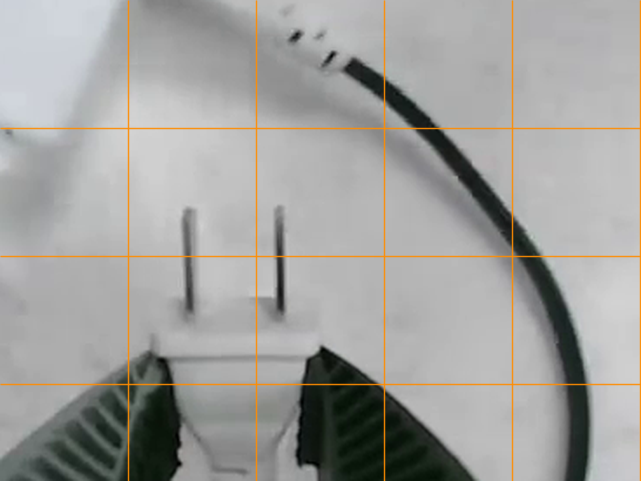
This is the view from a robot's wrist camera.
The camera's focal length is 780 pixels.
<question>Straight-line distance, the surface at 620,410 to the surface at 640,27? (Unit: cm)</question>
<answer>7.8 cm</answer>
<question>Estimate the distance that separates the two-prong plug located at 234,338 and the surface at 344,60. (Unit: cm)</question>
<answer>5.8 cm</answer>
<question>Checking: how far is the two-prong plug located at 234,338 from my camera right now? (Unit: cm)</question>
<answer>11.8 cm</answer>
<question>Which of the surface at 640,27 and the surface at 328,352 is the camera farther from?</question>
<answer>The surface at 640,27</answer>
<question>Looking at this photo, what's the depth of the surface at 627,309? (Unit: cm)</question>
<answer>16.9 cm</answer>
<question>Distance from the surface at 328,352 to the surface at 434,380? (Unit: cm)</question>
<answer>4.8 cm</answer>
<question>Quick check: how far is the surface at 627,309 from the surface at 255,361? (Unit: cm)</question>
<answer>8.8 cm</answer>
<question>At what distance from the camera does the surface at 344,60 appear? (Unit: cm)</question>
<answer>14.5 cm</answer>
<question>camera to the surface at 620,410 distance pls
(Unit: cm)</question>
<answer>17.3 cm</answer>
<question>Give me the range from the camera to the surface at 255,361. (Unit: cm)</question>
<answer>11.9 cm</answer>
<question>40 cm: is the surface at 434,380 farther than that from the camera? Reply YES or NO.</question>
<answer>NO</answer>
